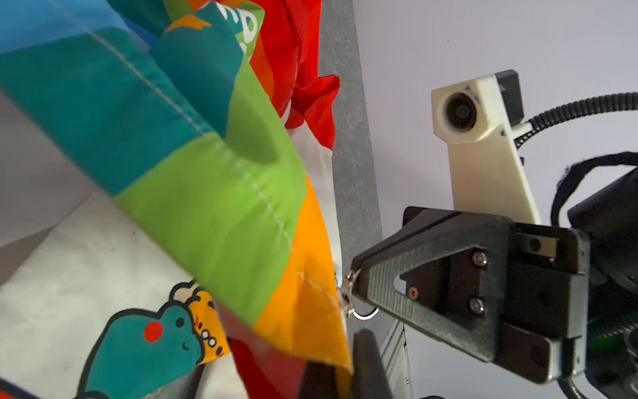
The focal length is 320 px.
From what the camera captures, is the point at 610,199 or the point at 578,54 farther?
the point at 578,54

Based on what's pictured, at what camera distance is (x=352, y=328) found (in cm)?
51.3

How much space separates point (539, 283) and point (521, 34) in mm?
653

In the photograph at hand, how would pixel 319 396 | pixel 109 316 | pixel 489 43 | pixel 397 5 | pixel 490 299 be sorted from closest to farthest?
1. pixel 319 396
2. pixel 490 299
3. pixel 109 316
4. pixel 489 43
5. pixel 397 5

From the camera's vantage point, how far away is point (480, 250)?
0.147 metres

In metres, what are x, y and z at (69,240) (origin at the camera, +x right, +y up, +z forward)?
(-0.126, -0.018, 0.175)

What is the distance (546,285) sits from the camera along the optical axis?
0.454 feet

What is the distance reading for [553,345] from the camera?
132 mm

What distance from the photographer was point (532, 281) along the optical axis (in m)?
0.143

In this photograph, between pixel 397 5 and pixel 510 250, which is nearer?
pixel 510 250

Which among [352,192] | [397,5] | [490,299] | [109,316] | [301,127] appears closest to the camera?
[490,299]

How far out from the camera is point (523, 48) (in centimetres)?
60.4

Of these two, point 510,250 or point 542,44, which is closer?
point 510,250

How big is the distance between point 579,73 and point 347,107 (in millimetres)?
446

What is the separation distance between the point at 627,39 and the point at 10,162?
837 mm

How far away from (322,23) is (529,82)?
426 mm

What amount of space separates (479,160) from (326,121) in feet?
0.890

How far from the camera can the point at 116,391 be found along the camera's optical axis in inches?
7.43

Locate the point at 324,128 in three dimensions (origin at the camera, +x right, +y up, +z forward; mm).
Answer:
(8, 86, 411)

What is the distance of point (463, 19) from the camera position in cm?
63.9

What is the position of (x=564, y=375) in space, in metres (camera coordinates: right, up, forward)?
(0.102, -0.068, 0.137)

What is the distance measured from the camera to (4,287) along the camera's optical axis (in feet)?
0.501

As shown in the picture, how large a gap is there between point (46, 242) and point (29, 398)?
0.063m
